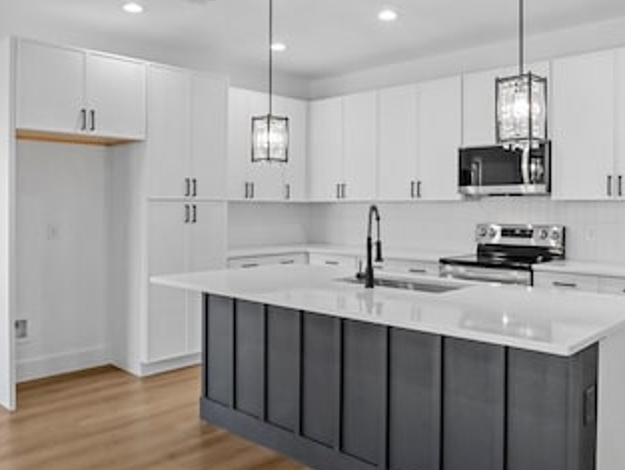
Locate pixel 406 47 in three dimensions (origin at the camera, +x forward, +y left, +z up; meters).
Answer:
(5.61, -0.86, 1.71)

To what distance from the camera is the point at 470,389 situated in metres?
2.64

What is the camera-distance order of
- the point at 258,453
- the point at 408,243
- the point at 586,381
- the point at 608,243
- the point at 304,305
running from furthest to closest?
1. the point at 408,243
2. the point at 608,243
3. the point at 258,453
4. the point at 304,305
5. the point at 586,381

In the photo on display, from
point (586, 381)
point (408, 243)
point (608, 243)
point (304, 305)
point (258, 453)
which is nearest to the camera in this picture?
point (586, 381)

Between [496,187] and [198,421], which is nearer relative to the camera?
[198,421]

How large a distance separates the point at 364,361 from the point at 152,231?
8.41 feet

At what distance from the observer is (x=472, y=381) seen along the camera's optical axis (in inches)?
104

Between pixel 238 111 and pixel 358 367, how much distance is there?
3446 mm

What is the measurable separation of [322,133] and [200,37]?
1669 mm

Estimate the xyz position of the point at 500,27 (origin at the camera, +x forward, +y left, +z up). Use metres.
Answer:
(4.90, -1.51, 1.67)

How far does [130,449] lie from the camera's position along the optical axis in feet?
11.9

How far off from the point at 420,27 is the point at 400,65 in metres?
1.27

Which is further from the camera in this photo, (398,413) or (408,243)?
(408,243)

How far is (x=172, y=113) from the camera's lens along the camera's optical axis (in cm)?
514

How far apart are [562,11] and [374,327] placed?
115 inches

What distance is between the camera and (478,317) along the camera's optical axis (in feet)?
8.07

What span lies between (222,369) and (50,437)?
1053 millimetres

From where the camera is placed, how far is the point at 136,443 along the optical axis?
372 cm

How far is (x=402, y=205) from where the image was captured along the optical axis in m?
6.22

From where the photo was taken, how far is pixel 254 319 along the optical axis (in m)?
3.68

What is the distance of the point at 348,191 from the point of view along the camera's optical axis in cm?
623

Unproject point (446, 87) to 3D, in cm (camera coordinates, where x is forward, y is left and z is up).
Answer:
(539, -118, 130)

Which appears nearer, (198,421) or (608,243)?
(198,421)
